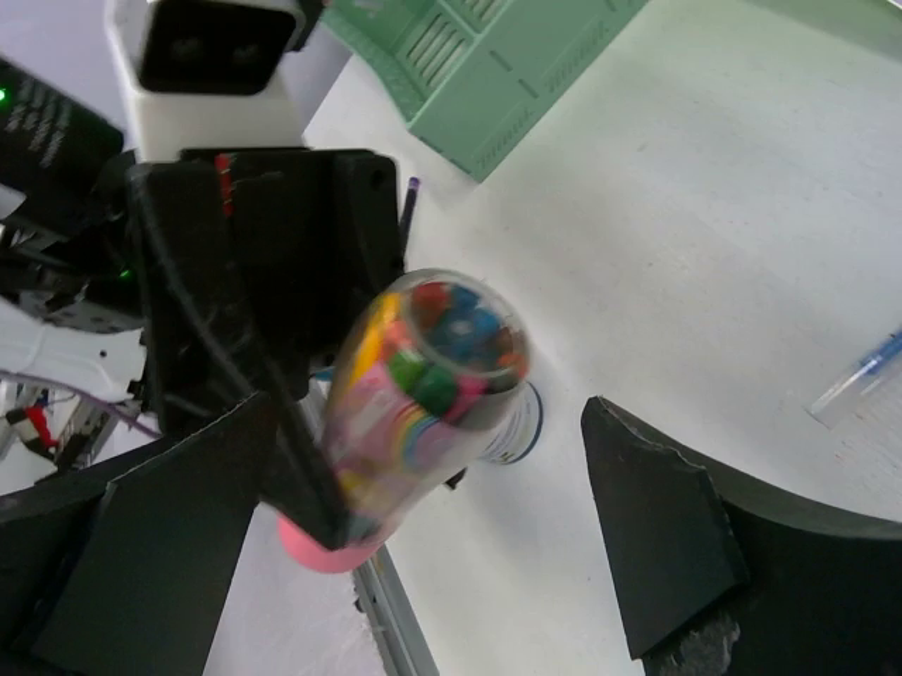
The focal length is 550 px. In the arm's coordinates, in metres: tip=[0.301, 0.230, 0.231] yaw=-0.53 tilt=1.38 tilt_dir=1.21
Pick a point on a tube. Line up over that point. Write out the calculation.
Tube: at (423, 387)
Spot straight below the gripper: (428, 407)
Error right in the image ≈ 0.013 m
Error up in the image ≈ -0.003 m
Image right, in the arm's axes = (cos(yaw), sin(yaw)) = (cos(-0.53), sin(-0.53)) = (0.863, -0.506)
Image up, in the arm's axes = (-sin(yaw), cos(yaw)) = (0.506, 0.863)
Move = error right * image right + error up * image up = 0.013 * (0.863, -0.506) + (-0.003) * (0.506, 0.863) = (0.010, -0.009) m
Goal = tip + move = (0.301, 0.230) + (0.010, -0.009) = (0.311, 0.221) m
Length of the move = sqrt(0.010^2 + (-0.009)^2) = 0.013 m
Lined up before the move (within 0.02 m)? 0.013 < 0.02, so yes
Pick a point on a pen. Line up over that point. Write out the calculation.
Pen: at (860, 373)
Spot straight below the gripper: (428, 407)
Error right in the image ≈ 0.089 m
Error up in the image ≈ 0.051 m
Image right, in the arm's axes = (cos(yaw), sin(yaw)) = (cos(-0.53), sin(-0.53)) = (0.863, -0.506)
Image up, in the arm's axes = (-sin(yaw), cos(yaw)) = (0.506, 0.863)
Move = error right * image right + error up * image up = 0.089 * (0.863, -0.506) + 0.051 * (0.506, 0.863) = (0.103, -0.001) m
Goal = tip + move = (0.301, 0.230) + (0.103, -0.001) = (0.404, 0.229) m
Length of the move = sqrt(0.103^2 + (-0.001)^2) = 0.103 m
Lined up before the move (within 0.02 m)? 0.103 >= 0.02, so no
